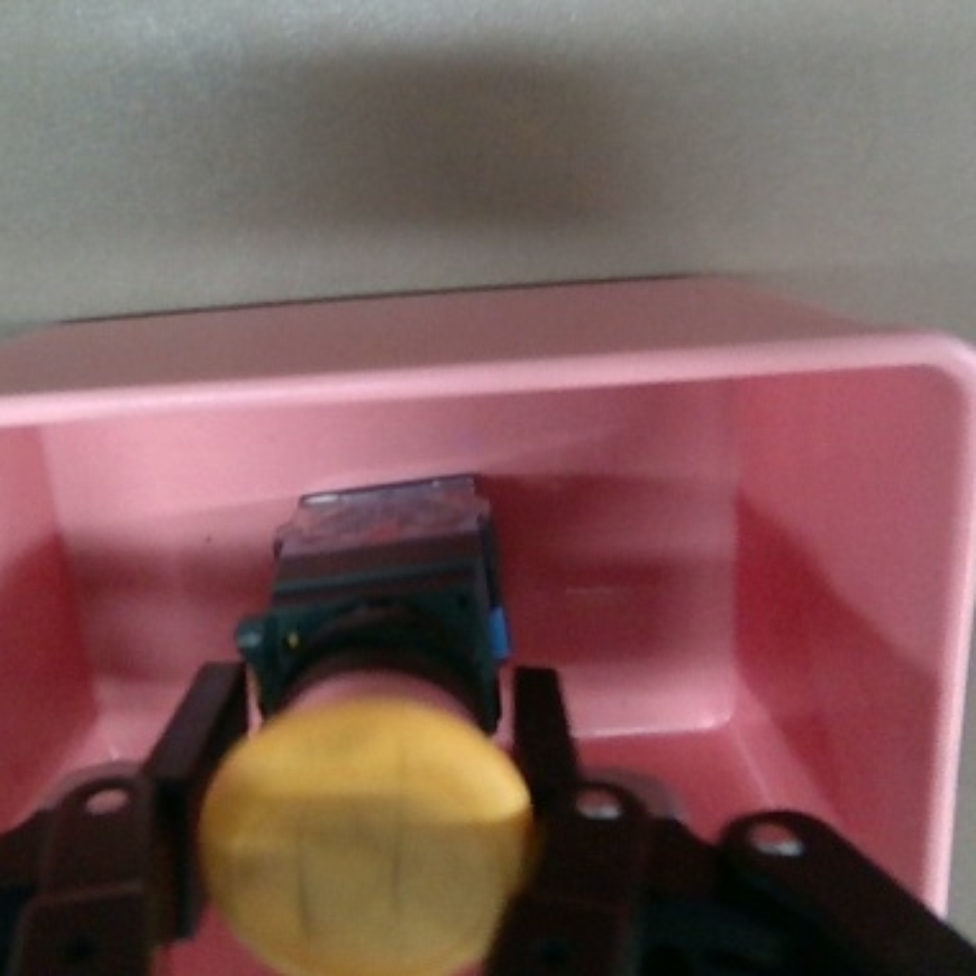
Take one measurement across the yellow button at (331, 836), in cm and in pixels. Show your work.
True size ≈ 3.8 cm
Opposite edges: (201, 836), (528, 836)
Size in the image = 528 − 201 = 327 px
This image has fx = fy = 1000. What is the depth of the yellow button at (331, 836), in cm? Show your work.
Distance from the camera = focal length × true size ÷ size in the image = 1000 × 3.8 ÷ 327 = 11.6 cm
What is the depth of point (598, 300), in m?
0.16
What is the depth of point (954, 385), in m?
0.11
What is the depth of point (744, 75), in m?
0.17
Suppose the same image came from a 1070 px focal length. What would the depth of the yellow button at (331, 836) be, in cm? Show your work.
Distance from the camera = focal length × true size ÷ size in the image = 1070 × 3.8 ÷ 327 = 12.4 cm
